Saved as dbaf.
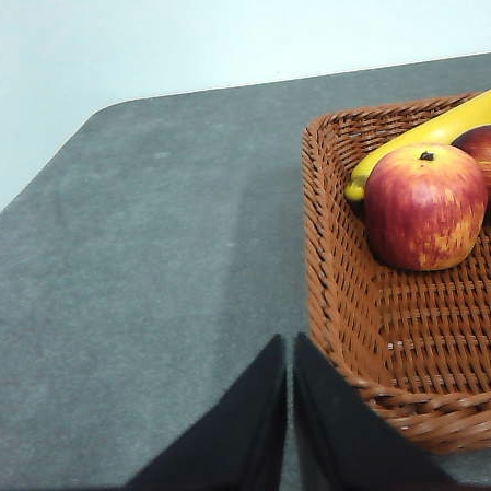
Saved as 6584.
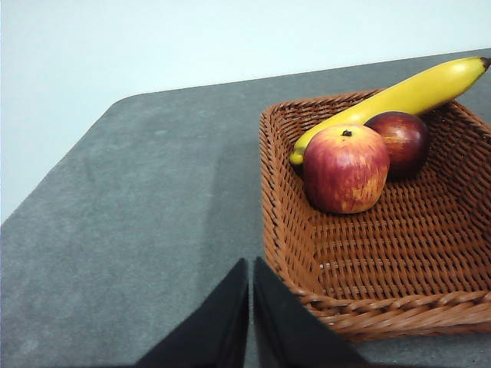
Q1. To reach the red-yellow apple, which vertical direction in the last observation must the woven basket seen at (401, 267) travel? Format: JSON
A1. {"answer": "up"}

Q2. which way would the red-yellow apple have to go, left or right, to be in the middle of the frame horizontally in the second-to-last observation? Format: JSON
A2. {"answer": "left"}

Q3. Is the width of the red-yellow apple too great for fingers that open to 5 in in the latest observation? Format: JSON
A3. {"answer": false}

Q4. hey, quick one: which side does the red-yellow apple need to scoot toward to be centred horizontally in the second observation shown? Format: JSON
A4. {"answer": "left"}

